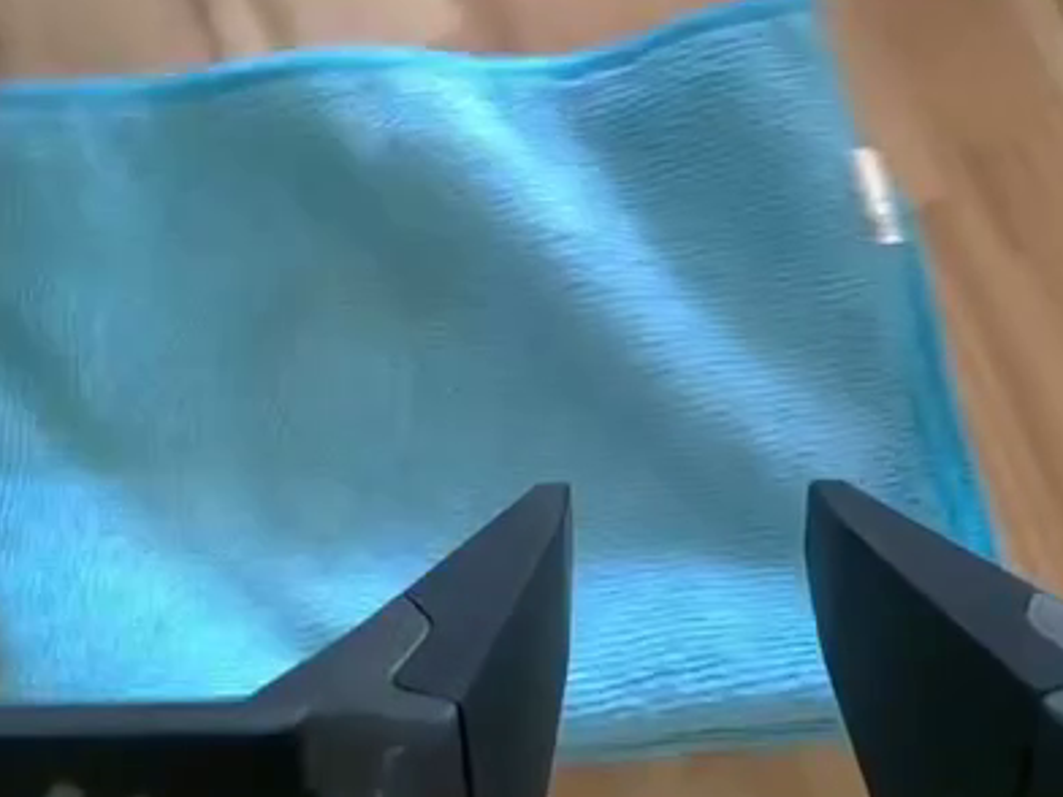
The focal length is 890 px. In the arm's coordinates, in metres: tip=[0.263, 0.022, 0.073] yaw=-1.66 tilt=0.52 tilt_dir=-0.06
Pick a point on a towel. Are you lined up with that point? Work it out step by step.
Towel: at (437, 340)
Where the gripper would land: (666, 517)
Gap right in the image: about -0.052 m
Gap up in the image: about 0.040 m
Image right, in the arm's axes = (cos(yaw), sin(yaw)) = (cos(-1.66), sin(-1.66)) = (-0.089, -0.996)
Image up, in the arm's axes = (-sin(yaw), cos(yaw)) = (0.996, -0.089)
Move = gap right * image right + gap up * image up = -0.052 * (-0.089, -0.996) + 0.040 * (0.996, -0.089) = (0.044, 0.048) m
Goal = tip + move = (0.263, 0.022) + (0.044, 0.048) = (0.307, 0.070) m
Length of the move = sqrt(0.044^2 + 0.048^2) = 0.065 m
Lined up (within 0.02 m)? 0.065 >= 0.02, so no
